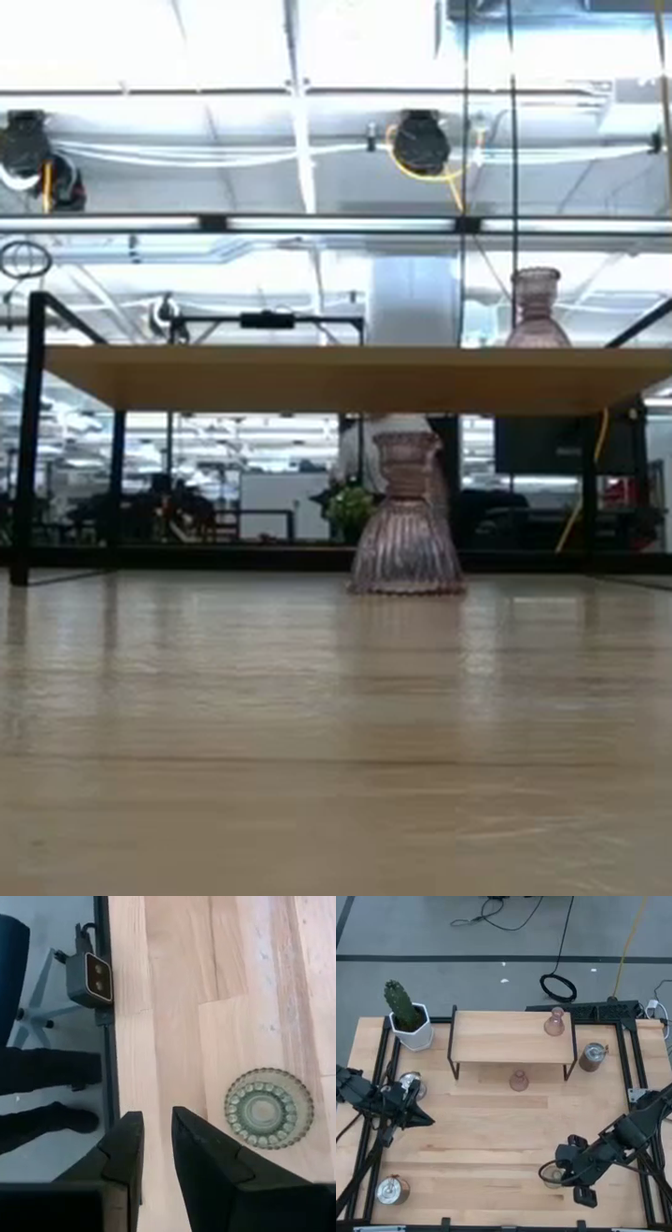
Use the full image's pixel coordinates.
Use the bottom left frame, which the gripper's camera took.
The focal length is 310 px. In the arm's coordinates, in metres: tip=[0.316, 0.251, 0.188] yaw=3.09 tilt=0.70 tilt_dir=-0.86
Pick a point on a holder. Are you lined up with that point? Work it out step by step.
Holder: pixel (267, 1108)
Going straight down, the gripper lands at: (223, 1114)
Gap right in the picture ≈ 0.027 m
Gap up in the picture ≈ 0.003 m
Picture right, in the arm's axes = (cos(yaw), sin(yaw)) = (cos(3.09), sin(3.09)) = (-0.999, 0.052)
Picture up, in the arm's axes = (-sin(yaw), cos(yaw)) = (-0.052, -0.999)
Move = gap right × picture right + gap up × picture up = 0.027 × (-0.999, 0.052) + 0.003 × (-0.052, -0.999) = (-0.027, -0.002) m
Target = tip + move = (0.316, 0.251) + (-0.027, -0.002) = (0.289, 0.249) m
Length of the move = √((-0.027)² + (-0.002)²) = 0.027 m
Lined up (within 0.02 m)? 0.027 ≥ 0.02, so no
